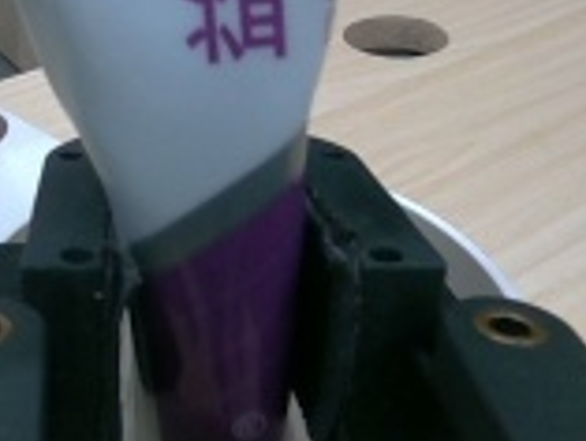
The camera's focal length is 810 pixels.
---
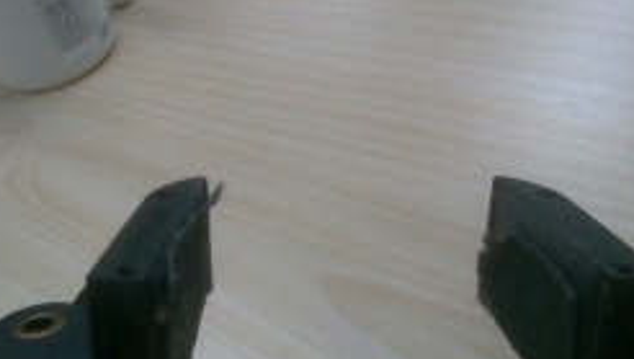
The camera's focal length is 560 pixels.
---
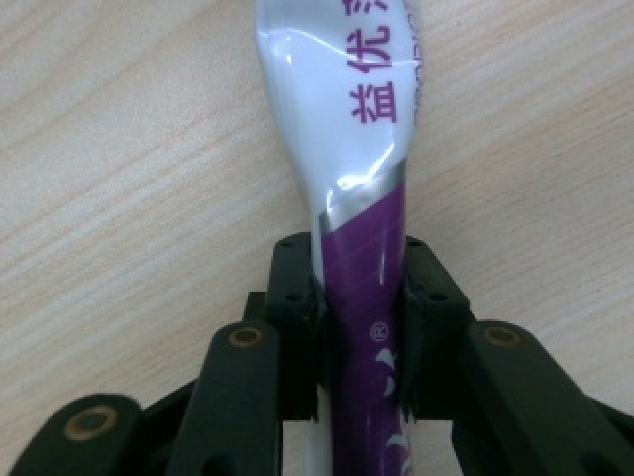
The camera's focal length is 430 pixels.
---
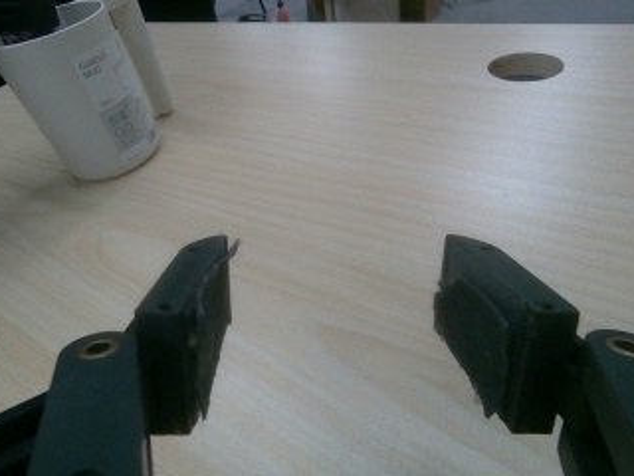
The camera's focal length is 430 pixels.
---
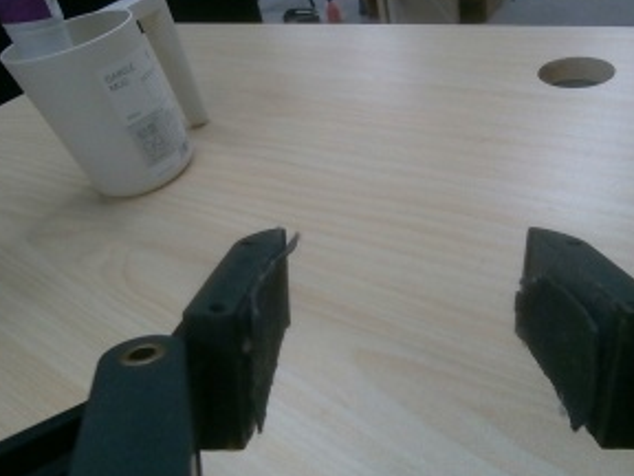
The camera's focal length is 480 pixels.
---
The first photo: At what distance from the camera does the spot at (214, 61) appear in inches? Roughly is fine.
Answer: Approximately 3 inches.
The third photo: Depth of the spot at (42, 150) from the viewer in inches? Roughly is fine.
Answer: Approximately 4 inches.
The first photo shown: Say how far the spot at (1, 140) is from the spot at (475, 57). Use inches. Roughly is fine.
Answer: Looks like 11 inches.
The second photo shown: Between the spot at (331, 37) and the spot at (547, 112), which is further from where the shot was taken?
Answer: Farther: the spot at (331, 37)
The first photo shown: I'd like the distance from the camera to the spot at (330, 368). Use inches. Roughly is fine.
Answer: 3 inches or so.
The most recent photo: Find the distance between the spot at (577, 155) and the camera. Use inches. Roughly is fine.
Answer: The depth is 10 inches.
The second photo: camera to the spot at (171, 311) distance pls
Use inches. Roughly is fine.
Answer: It's 3 inches away.
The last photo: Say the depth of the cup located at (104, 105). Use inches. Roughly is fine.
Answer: Depth: 11 inches.
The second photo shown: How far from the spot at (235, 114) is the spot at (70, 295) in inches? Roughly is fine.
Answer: I get 4 inches.
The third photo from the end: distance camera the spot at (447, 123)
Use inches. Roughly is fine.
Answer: Roughly 4 inches from the viewpoint.
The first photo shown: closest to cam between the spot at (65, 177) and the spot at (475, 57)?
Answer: The spot at (65, 177), I think.
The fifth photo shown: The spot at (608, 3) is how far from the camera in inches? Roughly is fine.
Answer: 77 inches, roughly.
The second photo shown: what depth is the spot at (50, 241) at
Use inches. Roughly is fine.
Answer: The spot at (50, 241) sits about 8 inches away.
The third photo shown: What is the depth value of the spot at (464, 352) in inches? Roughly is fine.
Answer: The camera is 3 inches from the spot at (464, 352).
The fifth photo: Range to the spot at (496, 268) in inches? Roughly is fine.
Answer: 8 inches, roughly.
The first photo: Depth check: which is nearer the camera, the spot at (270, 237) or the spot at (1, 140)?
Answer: The spot at (270, 237) is nearer.
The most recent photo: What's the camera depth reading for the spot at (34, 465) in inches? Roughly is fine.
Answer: I'd say 3 inches.
